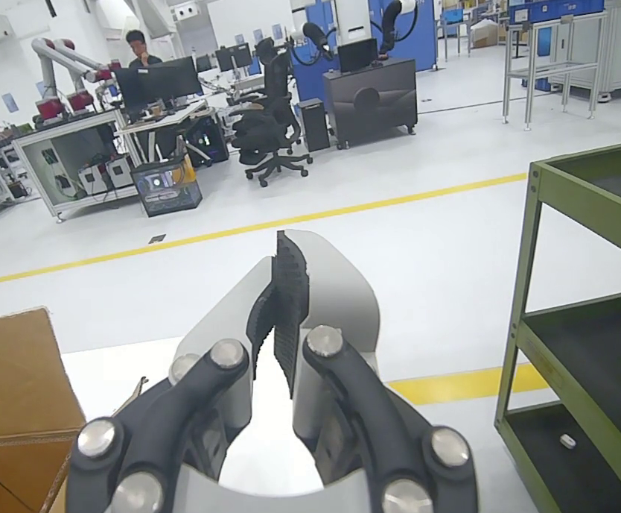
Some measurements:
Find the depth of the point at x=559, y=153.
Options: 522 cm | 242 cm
242 cm
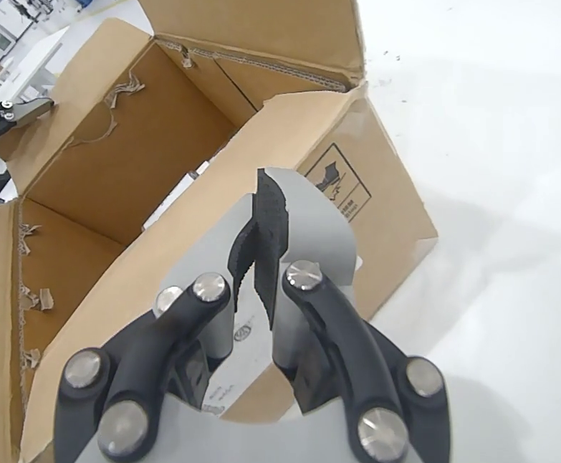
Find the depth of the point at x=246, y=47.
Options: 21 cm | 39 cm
21 cm
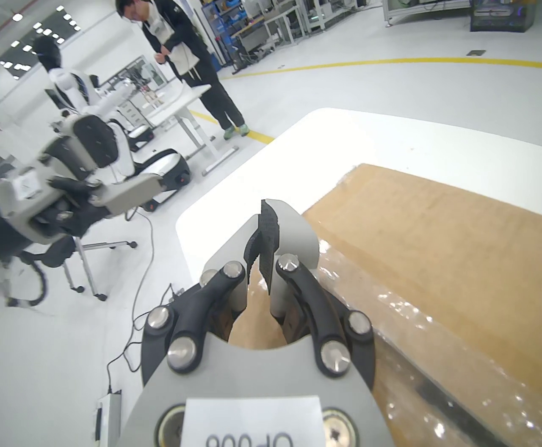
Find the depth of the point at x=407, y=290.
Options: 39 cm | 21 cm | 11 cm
11 cm
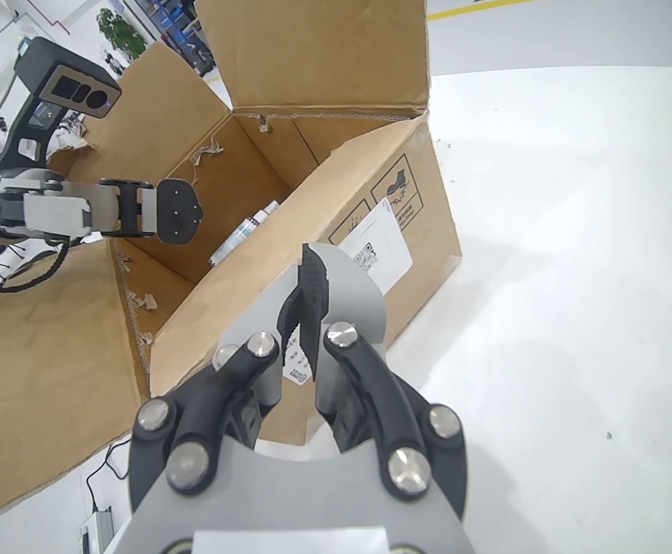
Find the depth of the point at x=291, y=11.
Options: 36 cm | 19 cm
19 cm
